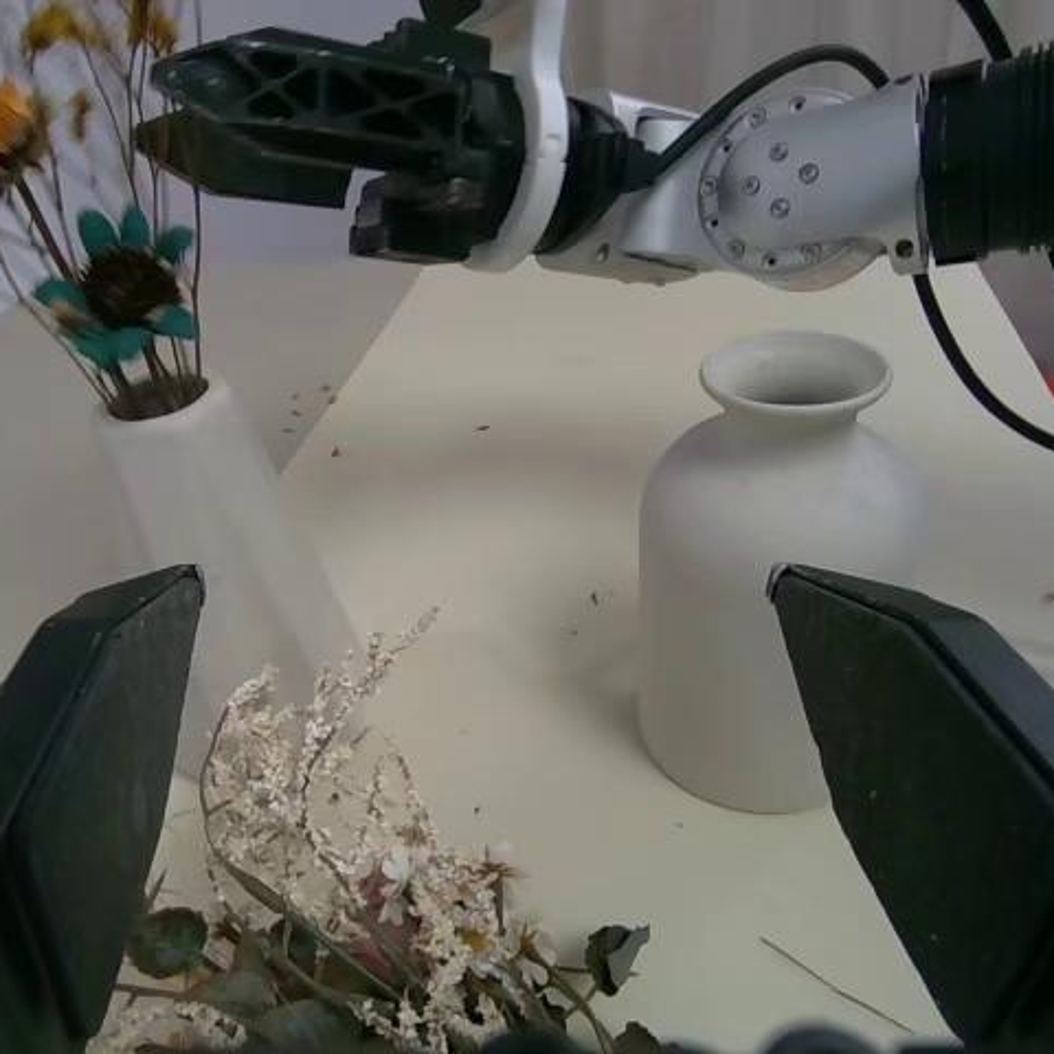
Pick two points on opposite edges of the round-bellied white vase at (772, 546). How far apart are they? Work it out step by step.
True span ≈ 14.3 cm
Edge pixels: (683, 784), (850, 342)
Apparent span = √((850 − 683)² + (784 − 342)²) = 472 px
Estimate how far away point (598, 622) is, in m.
0.349
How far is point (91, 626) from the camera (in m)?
0.078
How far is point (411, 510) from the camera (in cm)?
42.9
